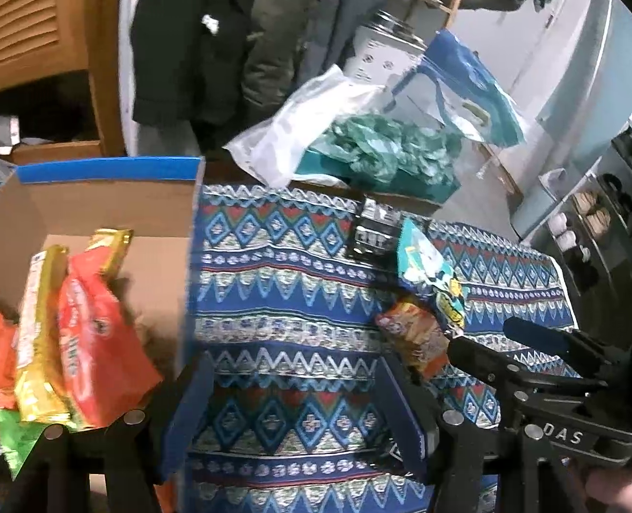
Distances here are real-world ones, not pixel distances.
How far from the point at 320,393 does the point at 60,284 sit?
27.1 cm

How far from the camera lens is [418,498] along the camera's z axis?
0.205m

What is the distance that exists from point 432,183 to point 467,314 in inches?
9.60

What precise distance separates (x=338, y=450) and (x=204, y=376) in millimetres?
189

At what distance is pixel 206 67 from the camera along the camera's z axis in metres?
0.426

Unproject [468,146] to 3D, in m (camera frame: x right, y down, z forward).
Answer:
(0.281, -0.203, 0.471)

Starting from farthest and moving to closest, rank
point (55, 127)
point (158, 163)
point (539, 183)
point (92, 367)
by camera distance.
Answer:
point (539, 183), point (55, 127), point (158, 163), point (92, 367)

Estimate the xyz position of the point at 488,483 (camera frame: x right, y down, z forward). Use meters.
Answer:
(0.203, 0.246, 0.221)

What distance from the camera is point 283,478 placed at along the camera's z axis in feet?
0.629

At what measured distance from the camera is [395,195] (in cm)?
55.0

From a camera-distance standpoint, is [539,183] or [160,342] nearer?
[160,342]

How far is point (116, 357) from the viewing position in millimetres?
135

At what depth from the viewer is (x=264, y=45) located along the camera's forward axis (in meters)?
0.375

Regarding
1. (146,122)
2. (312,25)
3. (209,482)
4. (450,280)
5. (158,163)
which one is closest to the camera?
(209,482)

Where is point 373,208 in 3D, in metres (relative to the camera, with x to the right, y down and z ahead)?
(0.070, -0.059, 0.360)

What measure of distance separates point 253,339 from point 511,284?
428 mm

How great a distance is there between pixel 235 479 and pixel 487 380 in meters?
0.199

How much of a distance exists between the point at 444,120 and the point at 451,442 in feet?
1.654

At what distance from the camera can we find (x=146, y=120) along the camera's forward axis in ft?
1.430

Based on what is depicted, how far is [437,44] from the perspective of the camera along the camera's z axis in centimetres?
35.8

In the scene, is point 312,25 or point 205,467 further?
point 312,25

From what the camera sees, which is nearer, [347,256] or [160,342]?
[160,342]

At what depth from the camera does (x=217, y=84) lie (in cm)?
44.6
